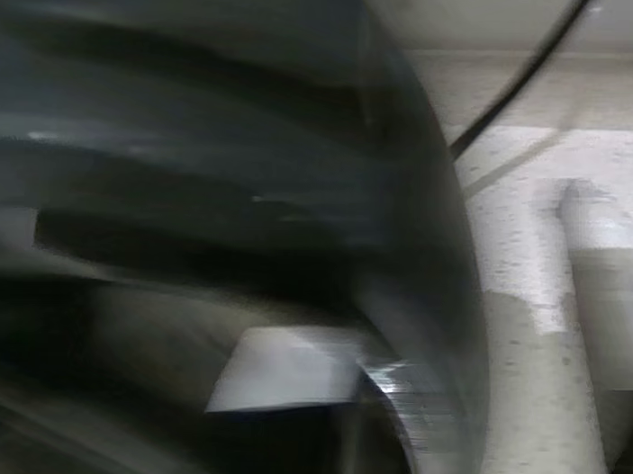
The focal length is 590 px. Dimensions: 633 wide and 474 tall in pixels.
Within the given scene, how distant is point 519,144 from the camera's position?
30.6 centimetres

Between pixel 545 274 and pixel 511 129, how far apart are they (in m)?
0.09

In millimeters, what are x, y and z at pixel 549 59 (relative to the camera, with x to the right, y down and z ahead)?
(116, -89, 276)

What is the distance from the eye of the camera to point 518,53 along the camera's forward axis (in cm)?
27.9

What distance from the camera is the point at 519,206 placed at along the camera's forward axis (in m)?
0.29

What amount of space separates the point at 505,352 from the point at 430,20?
0.16m

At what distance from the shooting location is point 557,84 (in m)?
0.28

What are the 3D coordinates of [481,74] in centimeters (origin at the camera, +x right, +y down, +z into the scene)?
(8.5, -8.4, 29.1)

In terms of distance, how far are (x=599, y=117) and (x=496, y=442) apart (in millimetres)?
178

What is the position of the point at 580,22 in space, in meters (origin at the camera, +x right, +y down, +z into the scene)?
(0.124, -0.102, 0.258)

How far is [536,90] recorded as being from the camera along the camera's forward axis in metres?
0.29

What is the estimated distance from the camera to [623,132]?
292mm

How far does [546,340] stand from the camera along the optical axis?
9.49 inches

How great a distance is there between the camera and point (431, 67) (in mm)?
295

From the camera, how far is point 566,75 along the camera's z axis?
280mm
